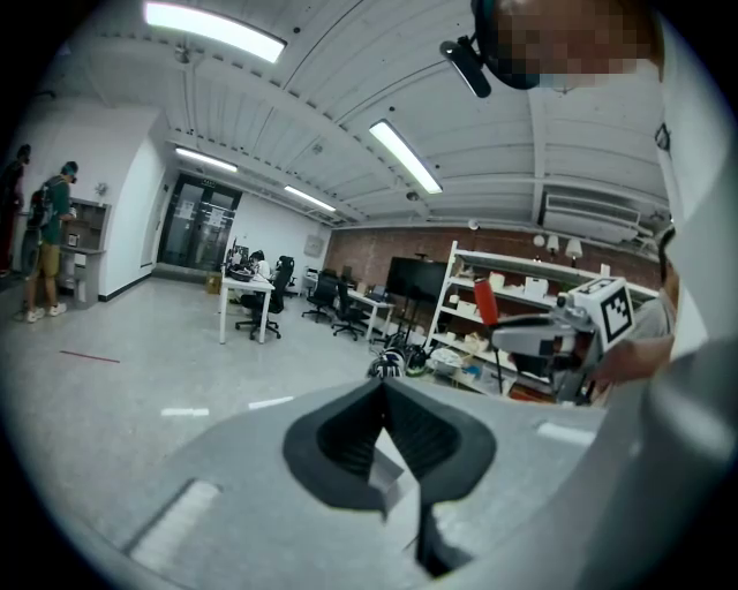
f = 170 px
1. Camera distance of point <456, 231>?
306.7 centimetres
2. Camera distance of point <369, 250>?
435.6 centimetres
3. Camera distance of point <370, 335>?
333.2 centimetres
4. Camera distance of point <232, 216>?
338.7 centimetres
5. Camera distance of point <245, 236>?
373.2 centimetres
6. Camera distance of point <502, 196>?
213.5 centimetres
